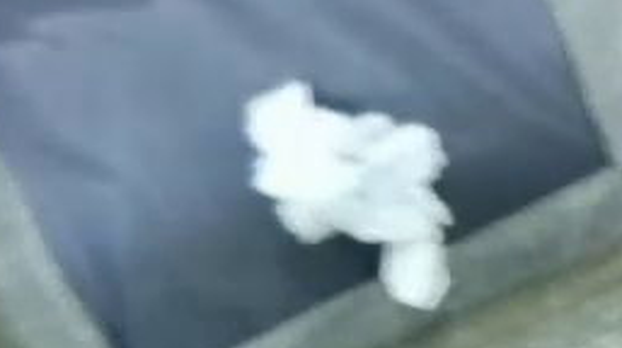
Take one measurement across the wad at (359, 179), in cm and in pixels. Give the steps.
Actual size: about 7.8 cm
Edge pixels: (245, 107), (443, 233)
Apparent size = sqrt((443 - 245)^2 + (233 - 107)^2) = 235 px
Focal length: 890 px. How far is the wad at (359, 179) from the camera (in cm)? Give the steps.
Distance from the camera = focal length * actual size / apparent size = 890 * 7.8 / 235 = 29.5 cm
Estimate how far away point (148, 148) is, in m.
0.319
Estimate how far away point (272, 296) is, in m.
0.330
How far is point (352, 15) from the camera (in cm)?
30.6
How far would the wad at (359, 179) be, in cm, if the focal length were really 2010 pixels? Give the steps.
Distance from the camera = focal length * actual size / apparent size = 2010 * 7.8 / 235 = 66.7 cm
